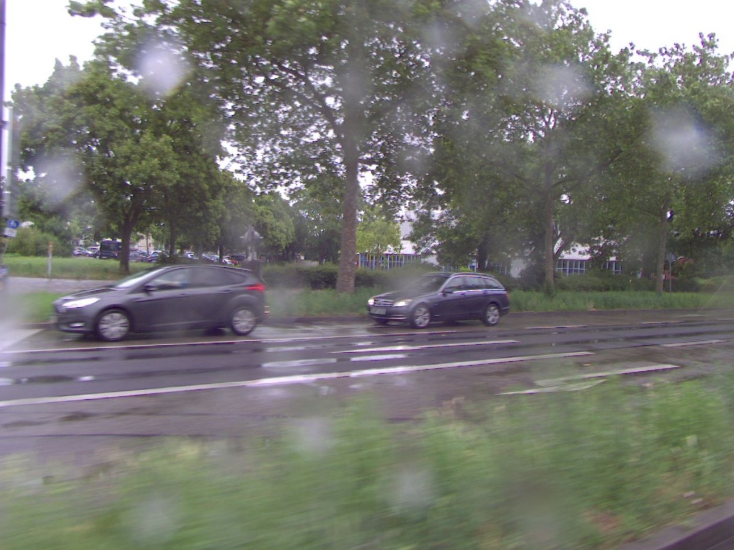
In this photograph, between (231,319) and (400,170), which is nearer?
(231,319)

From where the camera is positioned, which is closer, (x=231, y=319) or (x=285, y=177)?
(x=231, y=319)

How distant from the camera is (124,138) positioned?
29.0 meters

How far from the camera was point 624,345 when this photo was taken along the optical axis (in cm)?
1202

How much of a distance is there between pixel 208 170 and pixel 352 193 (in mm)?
16637

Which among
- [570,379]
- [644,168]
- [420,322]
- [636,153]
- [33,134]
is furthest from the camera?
[33,134]

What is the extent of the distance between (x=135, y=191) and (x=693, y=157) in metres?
33.4

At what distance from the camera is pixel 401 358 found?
30.1ft

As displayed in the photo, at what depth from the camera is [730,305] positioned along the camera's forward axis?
36243 mm

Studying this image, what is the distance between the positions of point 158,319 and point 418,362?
516 cm

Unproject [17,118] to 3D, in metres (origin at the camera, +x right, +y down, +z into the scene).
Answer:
(-9.45, -4.06, 14.48)

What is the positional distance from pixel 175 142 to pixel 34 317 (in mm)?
25733

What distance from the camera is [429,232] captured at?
4450 centimetres

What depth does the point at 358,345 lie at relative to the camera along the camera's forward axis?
10.3 metres

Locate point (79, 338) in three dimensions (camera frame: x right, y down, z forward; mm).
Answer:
(-5109, 1089, 9621)

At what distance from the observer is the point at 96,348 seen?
8533 mm

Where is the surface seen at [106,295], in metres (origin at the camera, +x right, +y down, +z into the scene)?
(-4.80, 0.37, 9.97)

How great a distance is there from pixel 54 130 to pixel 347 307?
21.0 meters

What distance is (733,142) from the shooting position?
34.8 m

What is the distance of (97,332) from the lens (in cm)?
985

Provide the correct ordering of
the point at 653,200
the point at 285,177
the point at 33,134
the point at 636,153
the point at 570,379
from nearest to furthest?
the point at 570,379 < the point at 285,177 < the point at 636,153 < the point at 33,134 < the point at 653,200

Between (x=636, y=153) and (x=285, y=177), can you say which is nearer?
(x=285, y=177)

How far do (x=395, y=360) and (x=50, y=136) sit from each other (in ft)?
91.0
